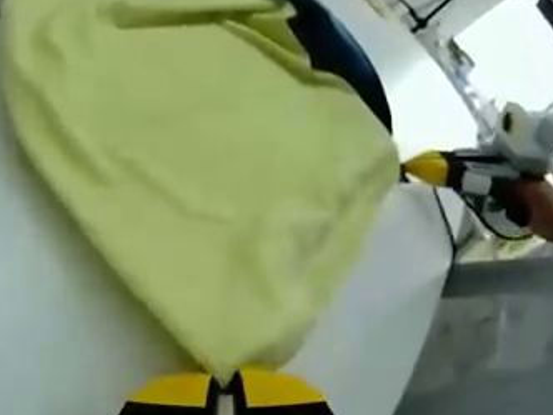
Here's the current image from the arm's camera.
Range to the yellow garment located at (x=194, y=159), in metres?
The depth is 0.174 m.
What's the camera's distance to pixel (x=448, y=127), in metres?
It's about 0.819 m away.
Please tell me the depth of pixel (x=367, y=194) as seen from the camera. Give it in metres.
About 0.275 m.
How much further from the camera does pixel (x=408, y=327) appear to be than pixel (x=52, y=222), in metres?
0.141 m farther.
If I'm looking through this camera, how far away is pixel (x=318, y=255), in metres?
I'd say 0.205 m.
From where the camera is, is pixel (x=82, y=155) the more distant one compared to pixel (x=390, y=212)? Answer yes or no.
No
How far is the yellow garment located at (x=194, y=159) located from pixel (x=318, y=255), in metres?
~0.090 m
